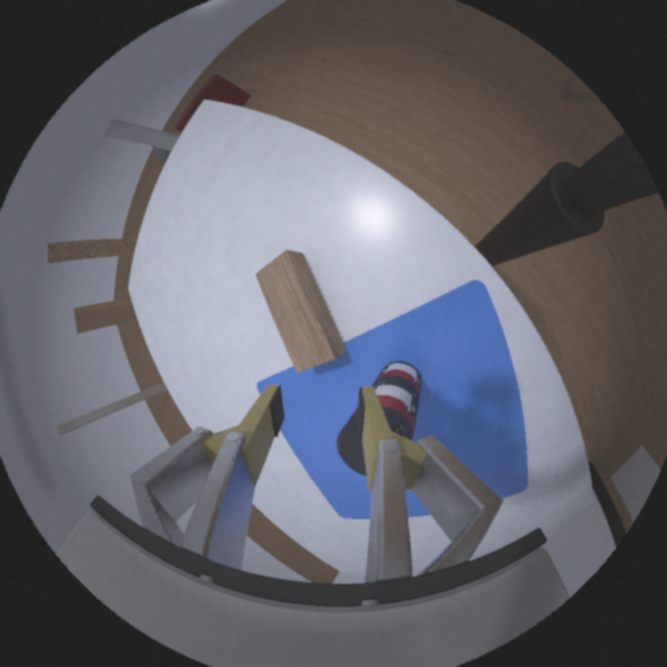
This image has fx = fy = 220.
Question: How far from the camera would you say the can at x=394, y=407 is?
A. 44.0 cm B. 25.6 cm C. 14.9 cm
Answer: C.

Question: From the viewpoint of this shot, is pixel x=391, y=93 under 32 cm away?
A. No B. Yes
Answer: A.

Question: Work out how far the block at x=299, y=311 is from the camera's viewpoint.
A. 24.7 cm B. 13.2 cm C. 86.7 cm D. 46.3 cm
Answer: A.

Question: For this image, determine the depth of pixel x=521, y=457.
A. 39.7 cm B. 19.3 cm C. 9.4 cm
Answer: B.

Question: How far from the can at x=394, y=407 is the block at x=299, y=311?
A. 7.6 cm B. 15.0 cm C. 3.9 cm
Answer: B.

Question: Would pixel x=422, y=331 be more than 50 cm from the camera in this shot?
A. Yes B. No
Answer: B.

